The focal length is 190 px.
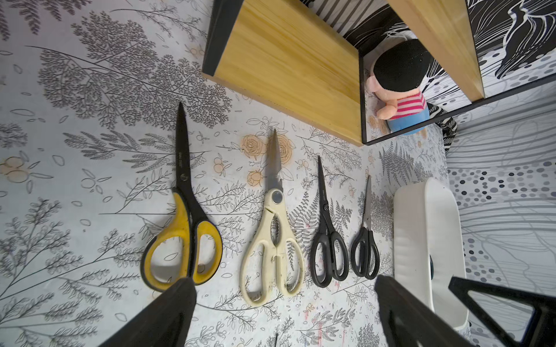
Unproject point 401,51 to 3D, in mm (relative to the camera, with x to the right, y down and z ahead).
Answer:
(229, -219, 373)

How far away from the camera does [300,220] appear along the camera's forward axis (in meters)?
0.270

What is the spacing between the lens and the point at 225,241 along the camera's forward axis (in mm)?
209

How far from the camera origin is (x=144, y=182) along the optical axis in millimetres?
177

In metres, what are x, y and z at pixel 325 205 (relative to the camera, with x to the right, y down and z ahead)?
(0.066, 0.043, 0.288)

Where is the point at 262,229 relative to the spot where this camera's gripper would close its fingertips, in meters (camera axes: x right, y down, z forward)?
(-0.021, 0.008, 0.129)

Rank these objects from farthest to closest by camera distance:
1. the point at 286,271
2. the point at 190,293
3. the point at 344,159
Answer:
the point at 344,159 → the point at 286,271 → the point at 190,293

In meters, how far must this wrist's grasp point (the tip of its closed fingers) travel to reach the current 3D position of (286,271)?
0.150

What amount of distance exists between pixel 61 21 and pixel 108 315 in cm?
22.6

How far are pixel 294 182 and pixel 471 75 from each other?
0.743 ft

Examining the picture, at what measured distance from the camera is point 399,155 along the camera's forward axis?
0.465 meters

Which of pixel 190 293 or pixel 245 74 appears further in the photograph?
pixel 245 74

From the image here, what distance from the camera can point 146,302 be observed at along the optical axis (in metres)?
0.165

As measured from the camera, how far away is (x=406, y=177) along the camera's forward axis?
18.38 inches

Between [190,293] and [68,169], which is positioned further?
[68,169]

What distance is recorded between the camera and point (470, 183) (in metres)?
0.636

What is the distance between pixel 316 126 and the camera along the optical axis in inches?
12.24

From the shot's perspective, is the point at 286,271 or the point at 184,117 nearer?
the point at 184,117

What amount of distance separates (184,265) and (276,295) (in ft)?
0.379

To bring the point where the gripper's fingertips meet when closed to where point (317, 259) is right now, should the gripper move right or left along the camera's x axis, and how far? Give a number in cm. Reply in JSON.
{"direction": "right", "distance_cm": 5.1}

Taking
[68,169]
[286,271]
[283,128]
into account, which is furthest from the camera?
[283,128]

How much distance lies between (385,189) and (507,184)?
0.475 m

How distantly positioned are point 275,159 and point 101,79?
182 mm

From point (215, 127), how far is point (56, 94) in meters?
0.124

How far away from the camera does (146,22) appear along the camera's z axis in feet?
0.650

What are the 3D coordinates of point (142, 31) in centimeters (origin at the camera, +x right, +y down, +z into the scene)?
(-13.8, -13.3, 19.5)

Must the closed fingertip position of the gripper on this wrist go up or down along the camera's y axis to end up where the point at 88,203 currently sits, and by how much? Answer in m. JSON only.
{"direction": "up", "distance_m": 0.029}
